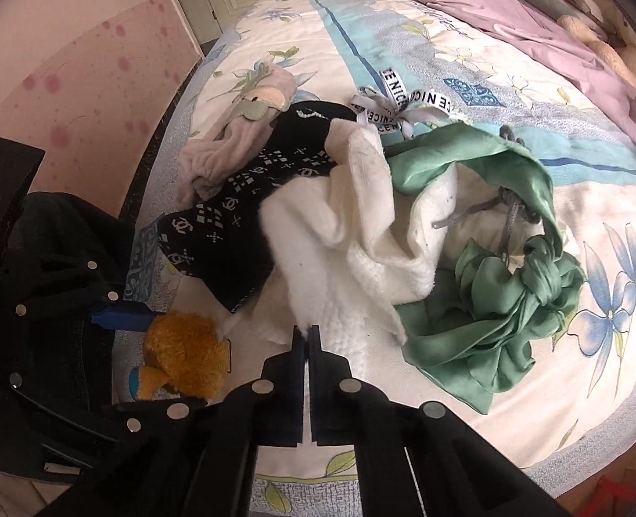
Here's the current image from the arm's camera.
Input: Which one is closer up, point (367, 463) or point (469, 139)?
Output: point (367, 463)
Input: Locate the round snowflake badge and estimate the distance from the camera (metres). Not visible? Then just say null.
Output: null
Input: Is it the case that the black patterned knit is closer to the camera than point (107, 236)? Not visible? Then just say null.
Output: yes
